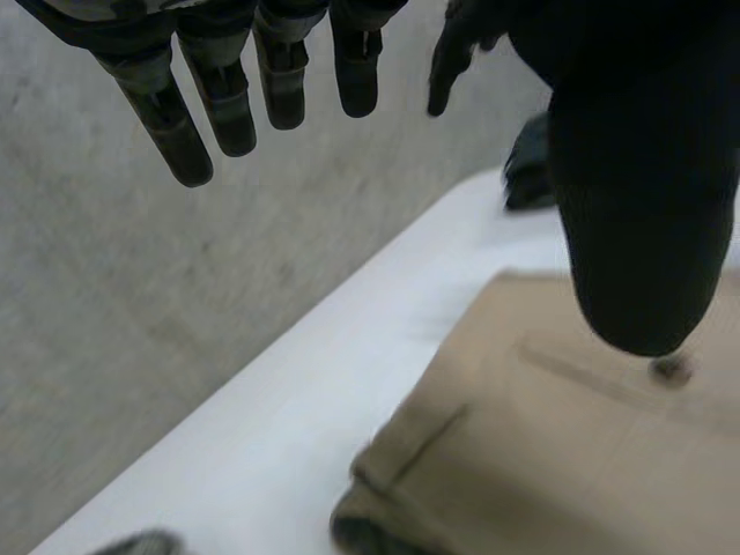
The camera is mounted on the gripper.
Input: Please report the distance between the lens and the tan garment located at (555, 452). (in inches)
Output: around 9.9 in
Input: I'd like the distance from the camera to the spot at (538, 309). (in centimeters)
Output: around 37.6 cm
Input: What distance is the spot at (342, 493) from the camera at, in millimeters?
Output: around 315 mm
